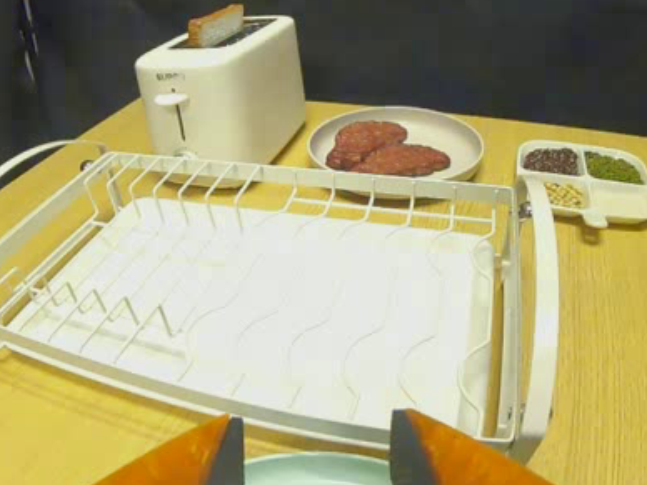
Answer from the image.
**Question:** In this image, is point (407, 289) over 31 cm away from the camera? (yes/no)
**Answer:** yes

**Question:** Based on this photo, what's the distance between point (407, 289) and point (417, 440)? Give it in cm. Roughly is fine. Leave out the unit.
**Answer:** 31

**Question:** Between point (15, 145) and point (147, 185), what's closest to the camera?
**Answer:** point (147, 185)

